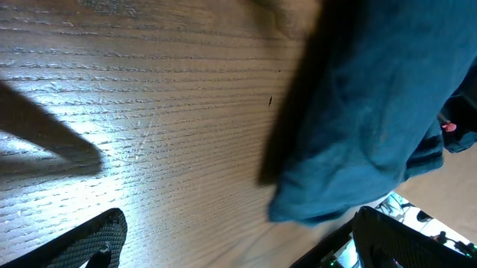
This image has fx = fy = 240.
[request] How far does the fabric at 403,56 sit from the gripper fingertips? Measure in cm.
[reply] 11.7
